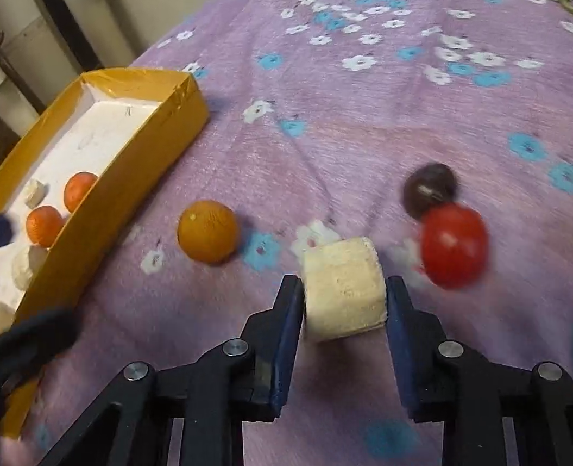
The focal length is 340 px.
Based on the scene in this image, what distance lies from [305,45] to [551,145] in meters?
0.22

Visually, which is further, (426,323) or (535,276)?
(535,276)

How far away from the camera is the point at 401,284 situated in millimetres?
108

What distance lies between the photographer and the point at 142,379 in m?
0.07

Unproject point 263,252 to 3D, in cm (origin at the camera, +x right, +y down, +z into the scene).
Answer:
(-1.2, 0.9, 16.4)

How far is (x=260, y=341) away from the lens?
88 millimetres

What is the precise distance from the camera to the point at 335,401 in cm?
11.7

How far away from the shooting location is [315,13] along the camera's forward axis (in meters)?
0.30

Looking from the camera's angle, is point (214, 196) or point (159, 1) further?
point (159, 1)

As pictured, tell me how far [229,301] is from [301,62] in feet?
0.66

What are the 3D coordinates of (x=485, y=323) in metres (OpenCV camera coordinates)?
(0.076, 0.037, 0.110)

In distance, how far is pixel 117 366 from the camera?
6.19 inches

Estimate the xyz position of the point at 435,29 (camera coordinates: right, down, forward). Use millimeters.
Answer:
(121, -171, 222)

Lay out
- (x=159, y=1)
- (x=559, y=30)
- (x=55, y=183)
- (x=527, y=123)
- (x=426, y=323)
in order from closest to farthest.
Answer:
(x=426, y=323) → (x=527, y=123) → (x=559, y=30) → (x=55, y=183) → (x=159, y=1)

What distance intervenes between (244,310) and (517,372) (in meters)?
0.12

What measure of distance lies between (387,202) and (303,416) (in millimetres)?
104

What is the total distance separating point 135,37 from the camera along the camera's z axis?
1644 mm

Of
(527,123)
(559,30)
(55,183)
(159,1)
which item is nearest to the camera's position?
(527,123)

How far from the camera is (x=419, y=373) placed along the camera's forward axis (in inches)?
2.82

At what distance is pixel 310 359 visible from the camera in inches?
5.09

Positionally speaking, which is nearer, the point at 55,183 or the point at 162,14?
the point at 55,183

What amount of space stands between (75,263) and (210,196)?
0.10 meters

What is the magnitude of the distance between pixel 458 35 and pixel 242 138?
0.20 meters
